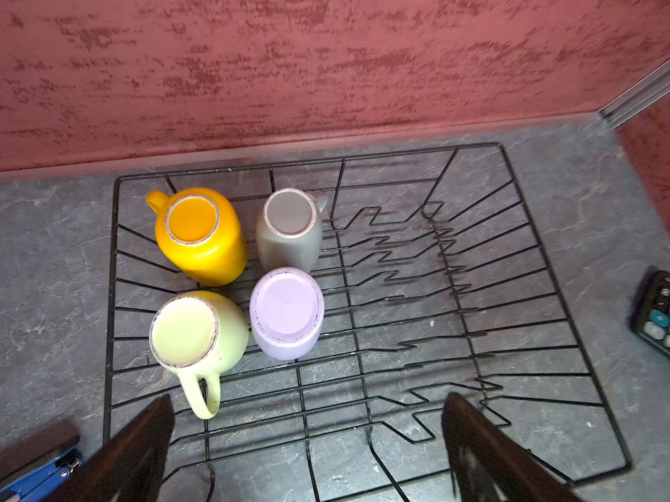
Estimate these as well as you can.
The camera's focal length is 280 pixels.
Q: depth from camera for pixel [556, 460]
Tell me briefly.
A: The z-distance from the camera to pixel [556, 460] is 0.389 meters.
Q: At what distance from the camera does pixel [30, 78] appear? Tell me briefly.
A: The range from the camera to pixel [30, 78] is 0.269 meters.
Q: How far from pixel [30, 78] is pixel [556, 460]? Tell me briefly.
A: The straight-line distance between pixel [556, 460] and pixel [30, 78] is 0.746 meters.
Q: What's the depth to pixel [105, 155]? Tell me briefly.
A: Measured from the camera, pixel [105, 155] is 0.396 meters away.
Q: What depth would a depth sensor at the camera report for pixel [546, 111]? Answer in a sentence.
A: From the look of it, pixel [546, 111] is 0.571 meters from the camera.
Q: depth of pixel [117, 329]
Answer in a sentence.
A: The distance from the camera to pixel [117, 329] comes out to 0.329 meters.
